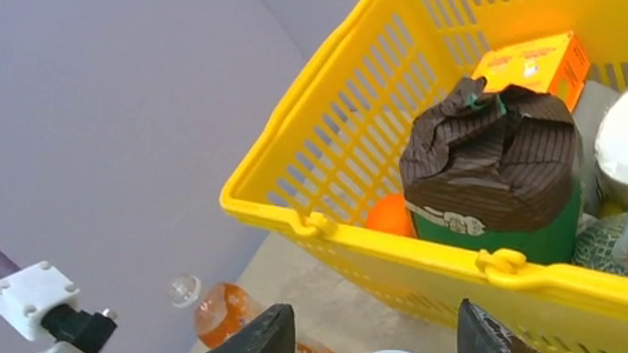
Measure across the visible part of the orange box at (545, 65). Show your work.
Physical size ~ 10.1 cm
Opposite edges: (489, 52), (587, 75)
Size in the image = sqrt((587 - 489)**2 + (75 - 52)**2) = 101 px
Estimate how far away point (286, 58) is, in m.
0.85
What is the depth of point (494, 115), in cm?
31.8
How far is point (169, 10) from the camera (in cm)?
72.1
